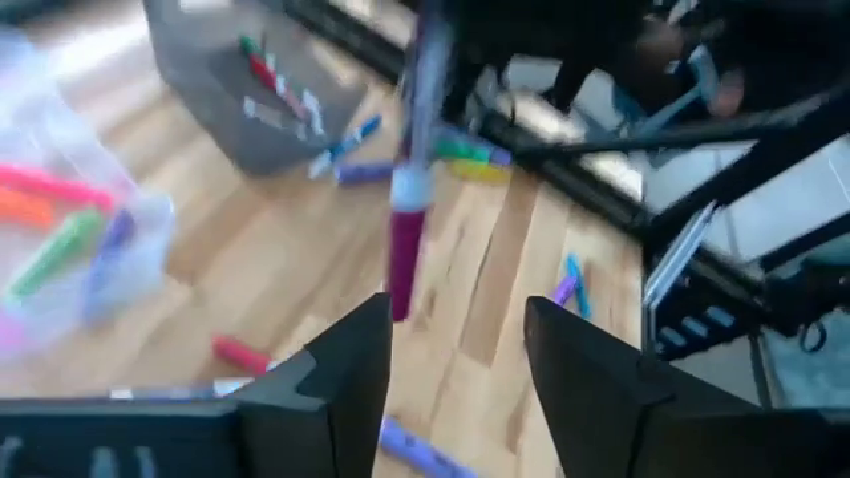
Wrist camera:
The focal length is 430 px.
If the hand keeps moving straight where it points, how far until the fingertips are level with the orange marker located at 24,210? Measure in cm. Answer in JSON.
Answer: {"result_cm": 21.1}
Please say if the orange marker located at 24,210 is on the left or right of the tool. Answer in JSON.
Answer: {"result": "left"}
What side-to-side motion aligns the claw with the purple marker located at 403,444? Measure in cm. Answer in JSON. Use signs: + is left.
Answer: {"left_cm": 3.0}
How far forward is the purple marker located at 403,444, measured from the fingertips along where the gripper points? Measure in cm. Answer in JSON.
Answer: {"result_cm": 16.2}
